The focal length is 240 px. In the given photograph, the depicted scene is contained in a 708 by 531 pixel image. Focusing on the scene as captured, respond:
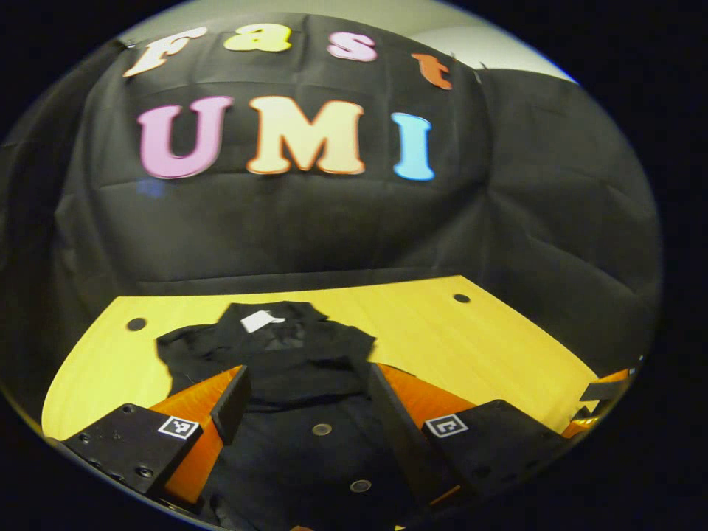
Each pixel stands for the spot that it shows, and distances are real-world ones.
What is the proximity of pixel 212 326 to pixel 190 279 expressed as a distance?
1.046 ft

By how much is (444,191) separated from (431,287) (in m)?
0.417

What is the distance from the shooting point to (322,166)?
615mm

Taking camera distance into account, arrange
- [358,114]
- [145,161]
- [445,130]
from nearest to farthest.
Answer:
[145,161] < [358,114] < [445,130]

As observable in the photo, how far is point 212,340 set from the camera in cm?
31.7

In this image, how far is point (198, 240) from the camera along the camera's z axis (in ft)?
1.785

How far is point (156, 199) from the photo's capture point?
0.455 metres

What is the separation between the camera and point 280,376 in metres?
0.272

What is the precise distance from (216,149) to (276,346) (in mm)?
585

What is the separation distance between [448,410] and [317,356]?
0.864 feet

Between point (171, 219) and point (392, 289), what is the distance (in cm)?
65.7

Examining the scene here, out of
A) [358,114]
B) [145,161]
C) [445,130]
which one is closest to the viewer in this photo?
[145,161]

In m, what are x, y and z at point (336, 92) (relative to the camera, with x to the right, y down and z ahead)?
(-0.019, -0.615, 0.542)

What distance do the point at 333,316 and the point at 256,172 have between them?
1.547 ft

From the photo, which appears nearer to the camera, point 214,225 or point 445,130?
point 214,225

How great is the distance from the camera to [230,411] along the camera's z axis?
0.269 feet

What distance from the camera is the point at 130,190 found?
40.6 cm

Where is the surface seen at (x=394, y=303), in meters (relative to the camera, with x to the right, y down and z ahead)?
(0.098, 0.102, 0.547)

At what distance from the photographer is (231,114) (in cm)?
45.9

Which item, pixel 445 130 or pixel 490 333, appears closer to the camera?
pixel 490 333

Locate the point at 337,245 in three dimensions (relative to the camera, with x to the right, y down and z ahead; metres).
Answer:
(-0.050, -0.071, 0.717)

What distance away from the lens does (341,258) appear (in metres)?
0.740

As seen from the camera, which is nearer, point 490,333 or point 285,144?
point 490,333
